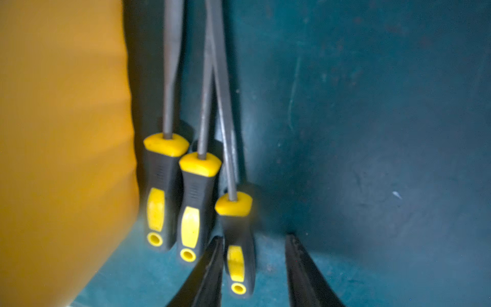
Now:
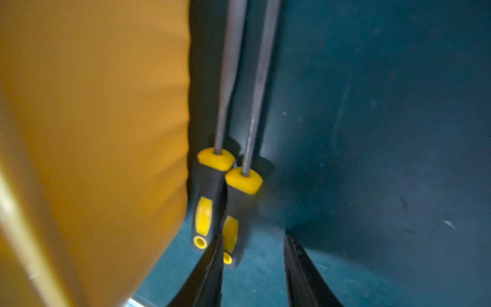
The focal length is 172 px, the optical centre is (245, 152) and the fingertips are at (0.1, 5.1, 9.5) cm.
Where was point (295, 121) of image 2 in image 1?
[250, 99]
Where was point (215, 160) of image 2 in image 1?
[165, 145]
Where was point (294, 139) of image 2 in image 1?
[250, 118]
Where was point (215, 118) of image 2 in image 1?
[162, 97]
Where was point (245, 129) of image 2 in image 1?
[198, 108]
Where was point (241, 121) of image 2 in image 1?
[192, 102]
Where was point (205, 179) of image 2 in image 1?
[154, 168]
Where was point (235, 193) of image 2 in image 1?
[192, 179]
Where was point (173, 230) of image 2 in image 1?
[123, 228]
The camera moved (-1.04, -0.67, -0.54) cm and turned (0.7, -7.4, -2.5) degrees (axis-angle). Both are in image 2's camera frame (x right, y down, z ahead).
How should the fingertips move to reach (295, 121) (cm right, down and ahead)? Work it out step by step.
Same point in image 1: (250, 99)
Lens distortion: small
Without the rotation = (250, 99) rotated by (-0.7, 7.4, 2.5) degrees = (275, 101)
Disparity in x = 275 - 295 = -20 px
Pixels from centre = 275 - 245 = 30 px
Depth = (focal length * move right - pixels from centre * move ahead) / disparity = (172 * (-1.04) - 30 * (-0.54)) / (-20) = (-178.88 - (-16.2)) / (-20) = -162.68 / (-20) = 8.1 cm
Right of the camera = (x - centre x) * depth / focal length = (295 - 245) * 8.1 / 172 = 2.4 cm
Down from the camera = (y - centre y) * depth / focal length = (121 - 152) * 8.1 / 172 = -1.5 cm
Offset = (right, down, depth) - fingertips = (2.4, -1.5, 8.1) - (0.1, 5.1, 9.5) = (2.3, -6.6, -1.4) cm
Between the fingers? no
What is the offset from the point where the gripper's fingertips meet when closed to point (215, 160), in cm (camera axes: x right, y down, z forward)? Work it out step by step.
Same point in image 1: (165, 145)
Lens distortion: small
Without the rotation = (165, 145) rotated by (-0.7, 7.4, 2.5) degrees = (191, 145)
Disparity in x = 191 - 215 = -24 px
Pixels from centre = 191 - 245 = -54 px
Depth = (focal length * move right - pixels from centre * move ahead) / disparity = (172 * (-1.04) - (-54) * (-0.54)) / (-24) = (-178.88 - 29.16) / (-24) = -208.04 / (-24) = 8.7 cm
Right of the camera = (x - centre x) * depth / focal length = (215 - 245) * 8.7 / 172 = -1.5 cm
Down from the camera = (y - centre y) * depth / focal length = (160 - 152) * 8.7 / 172 = 0.4 cm
Offset = (right, down, depth) - fingertips = (-1.5, 0.4, 8.7) - (0.1, 5.1, 9.5) = (-1.6, -4.7, -0.8) cm
Between the fingers? no
